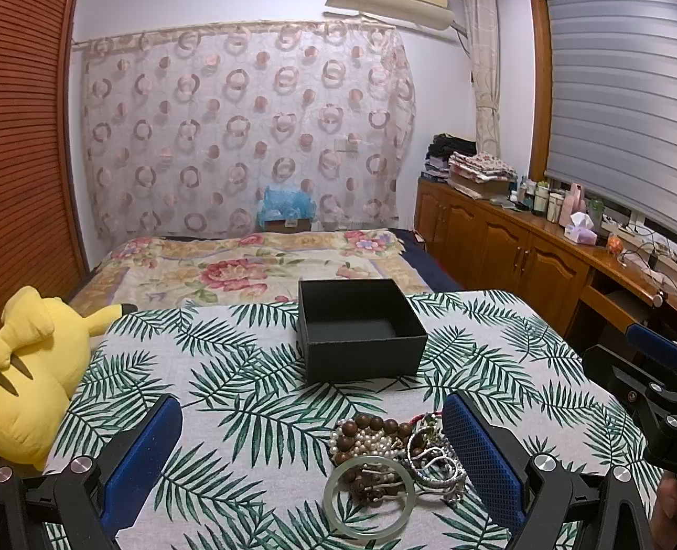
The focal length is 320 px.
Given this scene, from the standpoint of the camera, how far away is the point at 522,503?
5.4cm

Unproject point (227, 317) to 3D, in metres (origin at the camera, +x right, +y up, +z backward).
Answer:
(-0.153, -0.058, -0.424)

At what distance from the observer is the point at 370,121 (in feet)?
6.705

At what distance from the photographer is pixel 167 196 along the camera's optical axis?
1.904 meters

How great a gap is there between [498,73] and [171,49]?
85.35 inches

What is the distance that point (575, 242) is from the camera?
1136 millimetres

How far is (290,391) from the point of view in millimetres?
316

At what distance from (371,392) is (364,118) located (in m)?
2.087

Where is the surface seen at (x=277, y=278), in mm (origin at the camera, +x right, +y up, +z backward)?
(-224, -13, -1180)

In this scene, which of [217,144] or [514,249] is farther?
[217,144]

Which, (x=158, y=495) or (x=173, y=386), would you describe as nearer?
(x=158, y=495)

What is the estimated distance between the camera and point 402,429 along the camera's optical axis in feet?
0.848

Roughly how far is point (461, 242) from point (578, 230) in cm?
83.3

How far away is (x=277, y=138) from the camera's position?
6.485 feet

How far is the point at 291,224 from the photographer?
2025mm

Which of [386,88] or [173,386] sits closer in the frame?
[173,386]

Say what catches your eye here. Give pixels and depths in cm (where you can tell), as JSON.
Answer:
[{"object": "open black box", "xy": [357, 328], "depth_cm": 41.8}, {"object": "yellow plush toy", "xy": [24, 373]}, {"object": "flower blanket", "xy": [259, 267], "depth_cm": 124.7}, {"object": "pale green bangle", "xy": [369, 499]}, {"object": "leaf-print cloth", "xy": [234, 409], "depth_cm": 28.6}]

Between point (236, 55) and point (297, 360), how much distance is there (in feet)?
6.844
